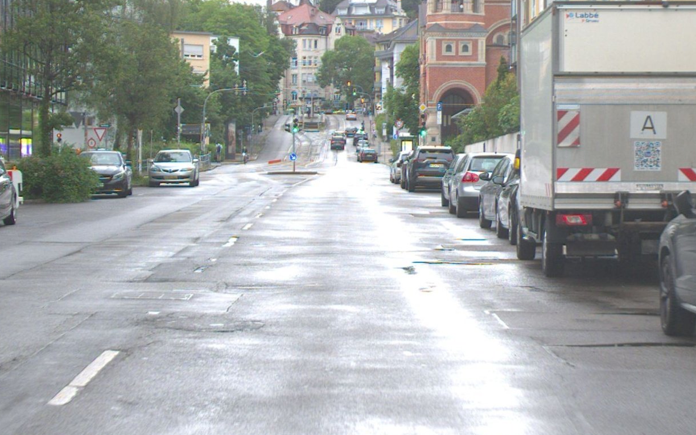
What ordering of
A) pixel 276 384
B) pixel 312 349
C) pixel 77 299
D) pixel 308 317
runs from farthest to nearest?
pixel 77 299 > pixel 308 317 > pixel 312 349 > pixel 276 384

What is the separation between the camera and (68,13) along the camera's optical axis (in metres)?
53.5

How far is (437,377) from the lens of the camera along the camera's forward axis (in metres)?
12.9

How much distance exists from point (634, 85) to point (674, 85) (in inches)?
16.9

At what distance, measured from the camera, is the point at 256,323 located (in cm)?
1649

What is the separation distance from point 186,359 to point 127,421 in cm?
313

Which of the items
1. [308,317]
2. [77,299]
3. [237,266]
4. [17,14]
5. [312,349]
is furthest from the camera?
[17,14]

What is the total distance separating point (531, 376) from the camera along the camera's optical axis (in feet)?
43.2

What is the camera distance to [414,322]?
1649 cm

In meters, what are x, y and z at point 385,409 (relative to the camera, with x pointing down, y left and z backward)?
(1.10, -0.22, -11.30)

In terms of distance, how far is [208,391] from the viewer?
12029 mm

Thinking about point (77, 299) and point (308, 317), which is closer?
point (308, 317)

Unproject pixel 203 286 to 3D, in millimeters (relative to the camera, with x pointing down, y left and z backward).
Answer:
(717, 1499, -20250)

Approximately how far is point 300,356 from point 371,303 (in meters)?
4.37

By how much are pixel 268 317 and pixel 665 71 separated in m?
6.58

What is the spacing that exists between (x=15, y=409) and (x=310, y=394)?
1838mm

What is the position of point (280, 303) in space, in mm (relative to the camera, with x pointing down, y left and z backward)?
(805, 631, -18353)

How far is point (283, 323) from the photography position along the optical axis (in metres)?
16.4

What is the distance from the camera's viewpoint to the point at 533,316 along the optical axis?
17.3 metres

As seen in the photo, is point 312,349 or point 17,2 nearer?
point 312,349

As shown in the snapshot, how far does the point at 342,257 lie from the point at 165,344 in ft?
36.8

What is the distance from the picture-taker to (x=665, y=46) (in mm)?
21518

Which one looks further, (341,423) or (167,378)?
(167,378)
